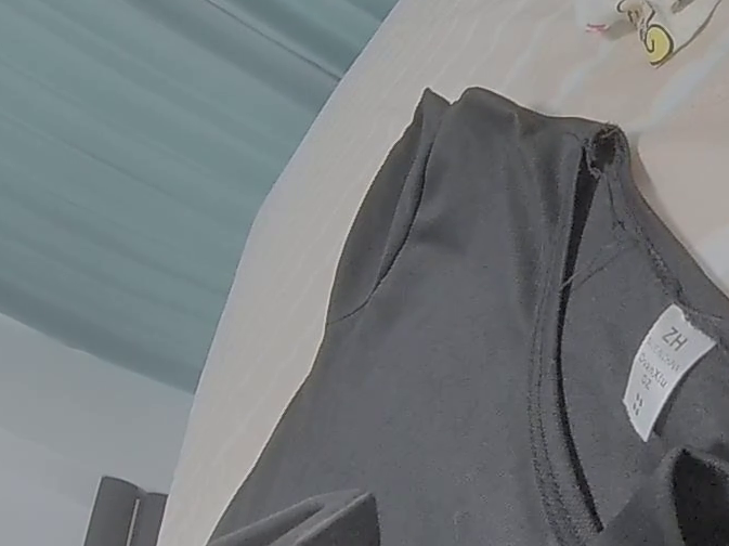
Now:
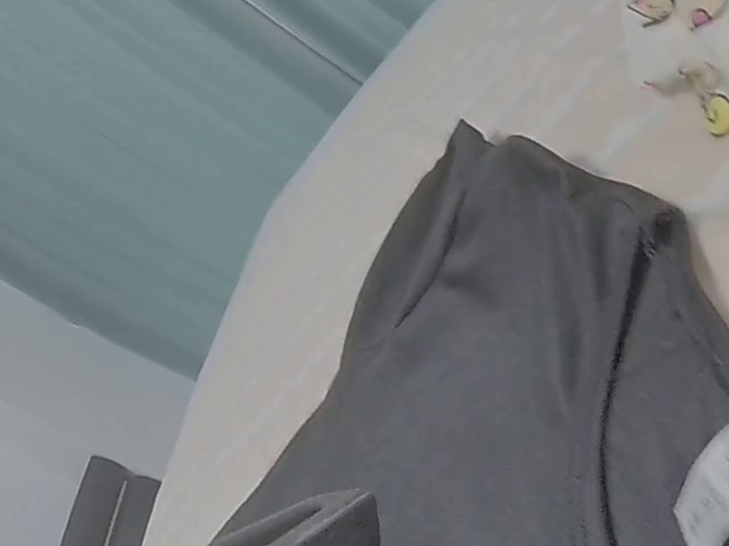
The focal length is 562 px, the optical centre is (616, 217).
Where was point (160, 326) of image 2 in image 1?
[159, 345]
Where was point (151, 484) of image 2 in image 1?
[159, 499]
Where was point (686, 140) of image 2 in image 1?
[629, 72]
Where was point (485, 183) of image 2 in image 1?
[447, 137]
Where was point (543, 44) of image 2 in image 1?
[503, 13]
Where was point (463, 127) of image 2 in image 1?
[428, 95]
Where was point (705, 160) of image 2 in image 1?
[646, 87]
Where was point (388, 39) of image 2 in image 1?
[361, 32]
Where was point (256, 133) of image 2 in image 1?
[239, 140]
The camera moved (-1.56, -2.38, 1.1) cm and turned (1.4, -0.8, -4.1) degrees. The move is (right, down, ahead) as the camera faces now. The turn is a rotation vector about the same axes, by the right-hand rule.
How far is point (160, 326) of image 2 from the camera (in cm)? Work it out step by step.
Match in image 1: (159, 345)
Lens distortion: too large to triangulate
Depth by eye ≈ 193.8 cm
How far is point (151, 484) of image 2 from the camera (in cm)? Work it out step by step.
Match in image 1: (159, 499)
Lens distortion: too large to triangulate
Depth by eye ≈ 160.2 cm
